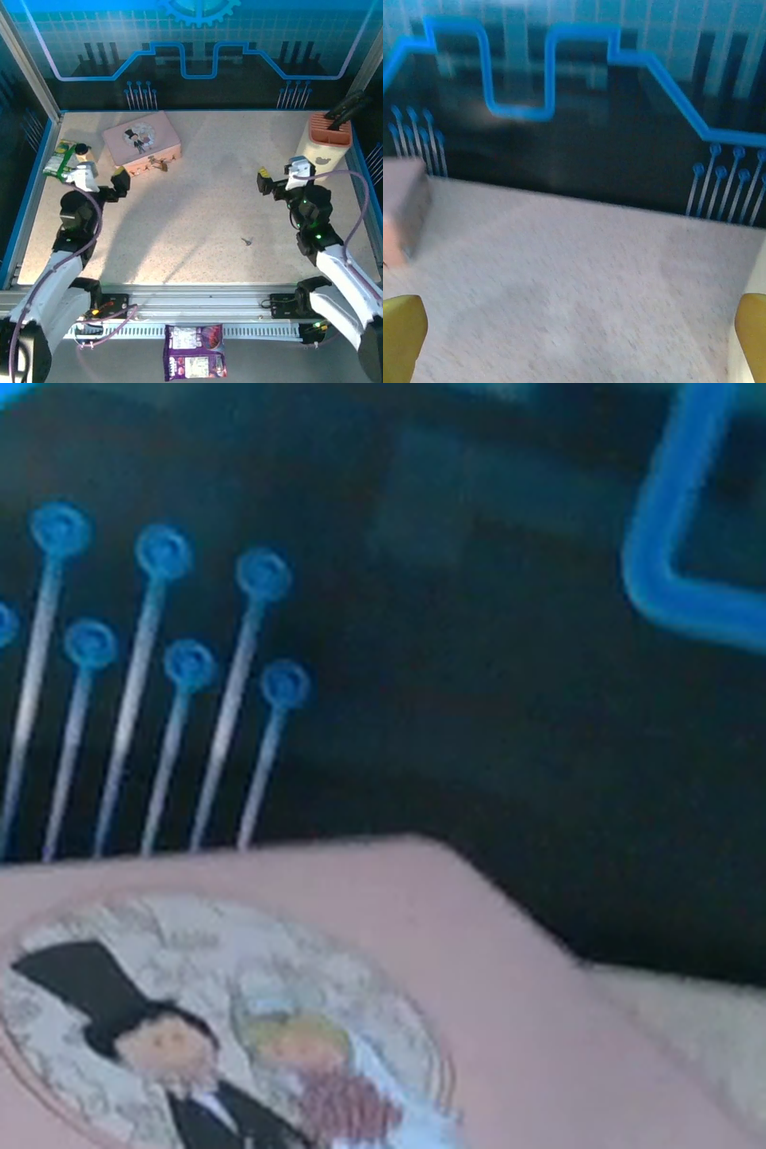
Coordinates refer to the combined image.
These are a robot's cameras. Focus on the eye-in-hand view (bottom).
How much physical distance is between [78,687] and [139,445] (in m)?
0.091

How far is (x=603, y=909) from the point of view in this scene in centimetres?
63.8

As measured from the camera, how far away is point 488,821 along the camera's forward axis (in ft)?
2.004

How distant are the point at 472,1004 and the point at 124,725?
0.219 meters

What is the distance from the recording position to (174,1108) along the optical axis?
0.328 meters

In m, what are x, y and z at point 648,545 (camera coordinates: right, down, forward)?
(0.098, -0.080, 0.570)

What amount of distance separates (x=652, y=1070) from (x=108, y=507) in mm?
274

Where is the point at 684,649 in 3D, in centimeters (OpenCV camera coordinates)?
(11.6, -4.4, 59.1)

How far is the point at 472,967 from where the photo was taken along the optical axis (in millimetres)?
422

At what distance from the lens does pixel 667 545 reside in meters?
0.571

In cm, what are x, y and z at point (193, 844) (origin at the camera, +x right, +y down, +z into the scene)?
(-7.6, 3.2, 59.3)

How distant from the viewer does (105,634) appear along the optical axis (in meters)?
0.549

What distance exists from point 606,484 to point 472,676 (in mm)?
85

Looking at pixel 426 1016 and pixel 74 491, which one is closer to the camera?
pixel 426 1016

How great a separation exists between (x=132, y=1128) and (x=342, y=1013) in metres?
0.079

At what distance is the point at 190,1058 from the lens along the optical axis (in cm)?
34.6

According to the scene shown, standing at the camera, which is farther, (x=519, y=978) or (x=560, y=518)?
(x=560, y=518)

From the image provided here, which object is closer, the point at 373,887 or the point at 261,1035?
the point at 261,1035

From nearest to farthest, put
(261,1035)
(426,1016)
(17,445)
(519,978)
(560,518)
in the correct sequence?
1. (261,1035)
2. (426,1016)
3. (519,978)
4. (17,445)
5. (560,518)

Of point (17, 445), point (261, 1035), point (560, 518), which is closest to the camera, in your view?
point (261, 1035)

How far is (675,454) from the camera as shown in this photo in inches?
21.89

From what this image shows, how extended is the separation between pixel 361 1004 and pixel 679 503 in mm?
263

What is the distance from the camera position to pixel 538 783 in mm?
606
